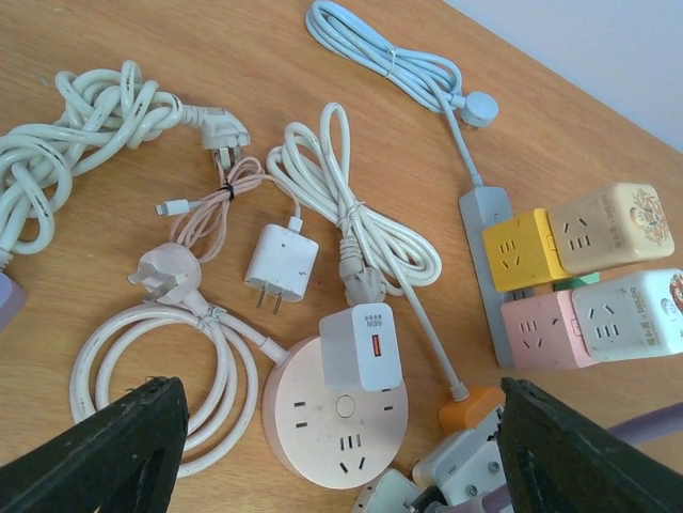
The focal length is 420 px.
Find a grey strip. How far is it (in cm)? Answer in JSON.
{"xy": [483, 203], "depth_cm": 39.7}
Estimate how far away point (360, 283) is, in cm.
30.7
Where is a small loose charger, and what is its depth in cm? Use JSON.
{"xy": [281, 260], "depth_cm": 28.9}
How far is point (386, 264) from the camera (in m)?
0.335
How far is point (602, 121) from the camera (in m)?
0.595
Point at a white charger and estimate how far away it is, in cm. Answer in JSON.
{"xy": [361, 347], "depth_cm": 24.0}
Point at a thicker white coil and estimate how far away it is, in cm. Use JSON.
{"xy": [64, 140], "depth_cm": 23.9}
